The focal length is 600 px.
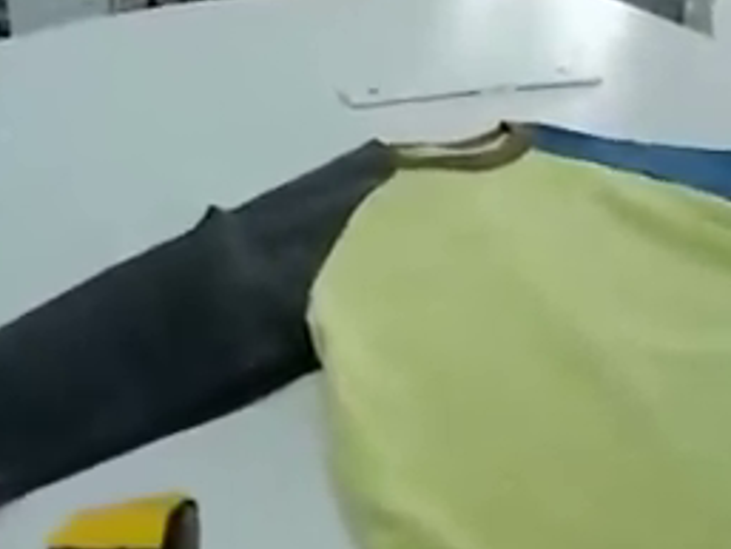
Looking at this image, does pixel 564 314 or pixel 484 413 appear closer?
pixel 484 413

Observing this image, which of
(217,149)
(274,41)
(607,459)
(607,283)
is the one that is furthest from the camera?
(274,41)

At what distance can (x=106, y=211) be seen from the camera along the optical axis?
0.392 m

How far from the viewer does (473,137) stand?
0.478m

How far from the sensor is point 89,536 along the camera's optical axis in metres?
0.095

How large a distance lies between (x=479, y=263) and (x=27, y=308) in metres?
0.265

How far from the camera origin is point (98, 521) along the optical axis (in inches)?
3.92

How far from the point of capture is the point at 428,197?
384 millimetres

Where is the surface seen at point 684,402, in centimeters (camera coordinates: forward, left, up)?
(24.3, -14.3, -6.1)

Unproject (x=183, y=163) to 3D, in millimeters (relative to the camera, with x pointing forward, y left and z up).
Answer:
(448, 144, 83)

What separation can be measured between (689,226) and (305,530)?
0.988 feet

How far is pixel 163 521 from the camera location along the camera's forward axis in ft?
0.329

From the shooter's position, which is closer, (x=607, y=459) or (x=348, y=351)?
(x=607, y=459)

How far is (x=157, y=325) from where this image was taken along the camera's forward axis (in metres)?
0.292

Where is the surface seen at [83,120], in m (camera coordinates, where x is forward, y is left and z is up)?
(0.529, 0.282, 0.142)

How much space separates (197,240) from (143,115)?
9.82 inches

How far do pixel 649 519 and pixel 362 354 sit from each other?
0.144m

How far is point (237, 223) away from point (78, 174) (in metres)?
0.176

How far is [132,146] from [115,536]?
0.436m

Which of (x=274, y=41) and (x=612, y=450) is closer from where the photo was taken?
(x=612, y=450)

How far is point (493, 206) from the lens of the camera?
1.236 feet

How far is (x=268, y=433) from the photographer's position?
0.247 meters

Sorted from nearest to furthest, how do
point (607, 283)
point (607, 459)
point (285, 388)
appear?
point (607, 459) → point (285, 388) → point (607, 283)
